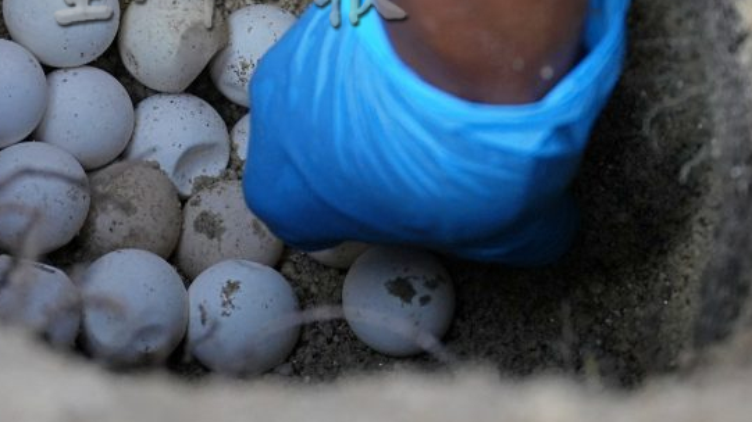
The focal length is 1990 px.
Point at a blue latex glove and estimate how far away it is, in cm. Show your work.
Location: (420, 139)
Endpoints: (248, 152), (590, 128)
Apparent size = √((590 − 248)² + (152 − 128)²) = 343 px
True size ≈ 11.2 cm
Distance from the camera = focal length × true size / apparent size = 1990 × 11.2 / 343 = 65.0 cm
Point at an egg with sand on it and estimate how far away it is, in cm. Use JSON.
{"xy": [32, 199], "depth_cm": 72.3}
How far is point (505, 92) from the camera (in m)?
0.61
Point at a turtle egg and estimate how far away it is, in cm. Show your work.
Location: (242, 318)
Endpoints: (223, 263), (260, 372)
Apparent size = √((260 − 223)² + (372 − 263)²) = 115 px
True size ≈ 4.1 cm
Distance from the camera = focal length × true size / apparent size = 1990 × 4.1 / 115 = 70.9 cm
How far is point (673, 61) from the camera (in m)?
0.66
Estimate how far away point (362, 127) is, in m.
0.65
